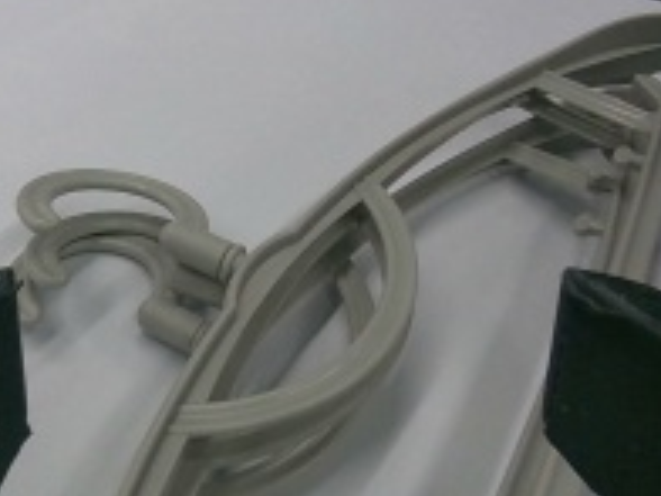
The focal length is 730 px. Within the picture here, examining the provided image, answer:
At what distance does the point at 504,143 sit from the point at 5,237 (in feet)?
0.70

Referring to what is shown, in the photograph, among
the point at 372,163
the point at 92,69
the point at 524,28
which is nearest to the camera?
the point at 372,163

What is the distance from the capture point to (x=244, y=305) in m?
0.23

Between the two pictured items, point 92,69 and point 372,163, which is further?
point 92,69

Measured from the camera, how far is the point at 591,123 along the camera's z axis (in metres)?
0.33

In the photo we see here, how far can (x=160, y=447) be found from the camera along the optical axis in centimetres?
19.1

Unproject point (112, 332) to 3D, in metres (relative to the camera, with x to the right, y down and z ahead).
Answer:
(-0.077, 0.030, 0.251)

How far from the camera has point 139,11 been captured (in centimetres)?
40.8

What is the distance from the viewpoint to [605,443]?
9.4cm

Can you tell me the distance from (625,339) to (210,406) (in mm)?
132

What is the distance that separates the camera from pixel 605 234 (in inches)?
11.22

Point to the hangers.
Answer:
(355, 295)

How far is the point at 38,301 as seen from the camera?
0.817 ft

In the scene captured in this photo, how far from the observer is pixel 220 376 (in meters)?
0.21

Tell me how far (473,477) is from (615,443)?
0.15 m

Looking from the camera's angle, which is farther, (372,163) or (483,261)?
(483,261)

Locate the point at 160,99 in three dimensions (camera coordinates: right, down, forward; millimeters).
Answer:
(-84, -72, 350)

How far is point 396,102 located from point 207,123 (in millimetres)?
94
